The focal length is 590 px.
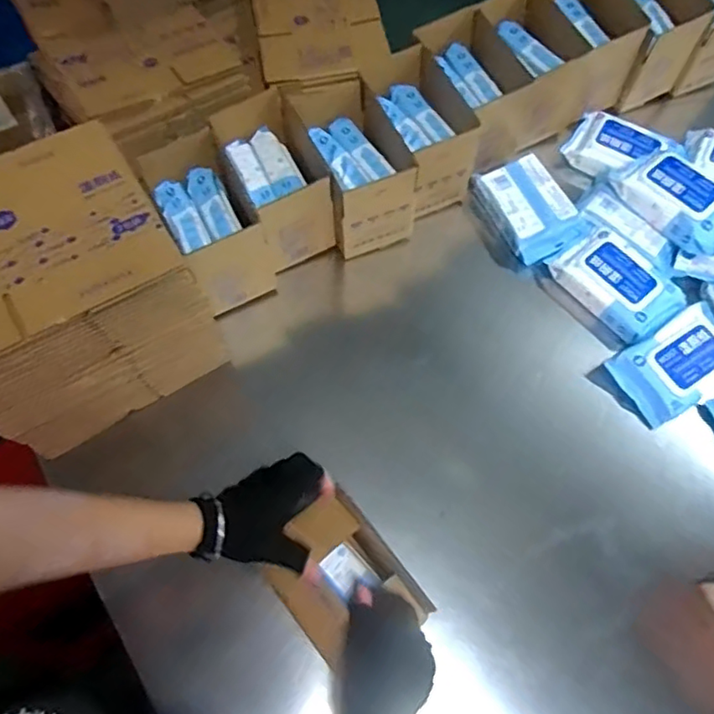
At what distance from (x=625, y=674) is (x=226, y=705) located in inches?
18.79

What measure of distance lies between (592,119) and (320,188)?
508 mm

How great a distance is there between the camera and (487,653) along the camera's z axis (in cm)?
66.9

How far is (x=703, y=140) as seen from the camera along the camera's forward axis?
3.101ft

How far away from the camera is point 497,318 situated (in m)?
0.85

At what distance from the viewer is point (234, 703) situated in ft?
2.42

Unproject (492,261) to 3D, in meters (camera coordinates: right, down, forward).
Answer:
(0.206, -0.146, 0.893)

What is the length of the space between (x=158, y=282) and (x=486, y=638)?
1.746 feet

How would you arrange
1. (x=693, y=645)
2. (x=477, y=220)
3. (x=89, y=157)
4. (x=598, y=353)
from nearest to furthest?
(x=89, y=157) → (x=693, y=645) → (x=598, y=353) → (x=477, y=220)

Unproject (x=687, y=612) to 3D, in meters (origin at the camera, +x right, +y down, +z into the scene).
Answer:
(0.396, 0.306, 0.701)

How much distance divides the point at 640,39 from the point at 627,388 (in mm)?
519

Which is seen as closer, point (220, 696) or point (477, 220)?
point (220, 696)

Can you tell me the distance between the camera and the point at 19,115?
1.20m

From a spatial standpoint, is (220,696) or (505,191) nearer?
(220,696)

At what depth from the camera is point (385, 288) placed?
2.996ft

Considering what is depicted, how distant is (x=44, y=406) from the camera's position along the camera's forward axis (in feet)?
2.09

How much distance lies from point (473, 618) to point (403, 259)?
0.50 metres

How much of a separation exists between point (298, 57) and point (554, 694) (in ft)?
3.21

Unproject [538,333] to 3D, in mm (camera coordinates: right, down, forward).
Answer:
(254, -33, 821)

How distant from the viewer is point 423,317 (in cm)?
87.6

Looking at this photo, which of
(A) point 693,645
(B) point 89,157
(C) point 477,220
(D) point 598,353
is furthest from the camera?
(C) point 477,220

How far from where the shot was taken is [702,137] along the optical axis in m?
0.95
